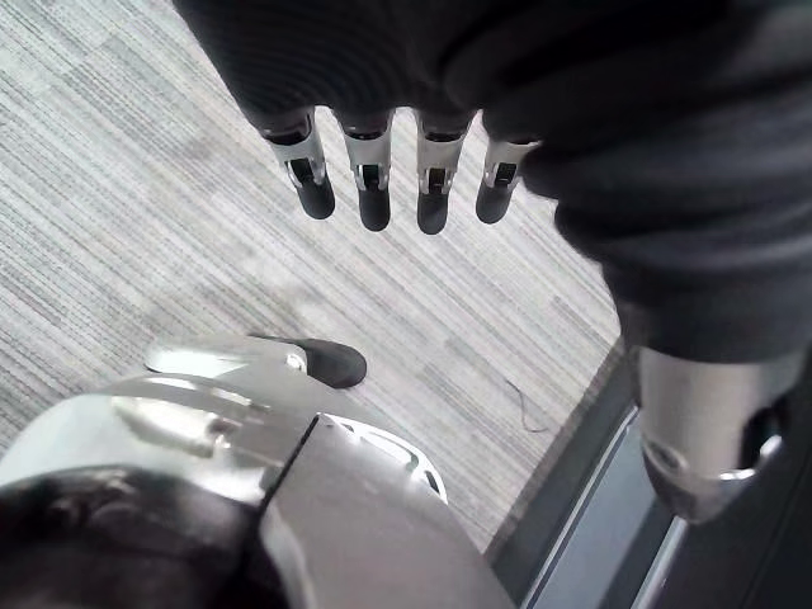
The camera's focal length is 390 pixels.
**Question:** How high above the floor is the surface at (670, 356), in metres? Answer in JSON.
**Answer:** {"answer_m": 0.527}

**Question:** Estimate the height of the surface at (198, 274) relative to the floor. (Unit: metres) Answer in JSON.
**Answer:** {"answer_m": 0.000}

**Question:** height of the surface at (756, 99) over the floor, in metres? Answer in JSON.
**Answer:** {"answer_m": 0.554}

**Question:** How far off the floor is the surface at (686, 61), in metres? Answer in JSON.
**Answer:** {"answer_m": 0.553}

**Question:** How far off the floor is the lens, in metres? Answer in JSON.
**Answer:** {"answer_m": 0.585}

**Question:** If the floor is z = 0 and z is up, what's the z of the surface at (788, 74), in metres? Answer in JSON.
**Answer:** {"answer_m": 0.557}

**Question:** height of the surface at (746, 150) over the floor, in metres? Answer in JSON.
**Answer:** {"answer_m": 0.551}

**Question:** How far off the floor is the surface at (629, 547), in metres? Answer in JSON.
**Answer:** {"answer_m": 0.127}

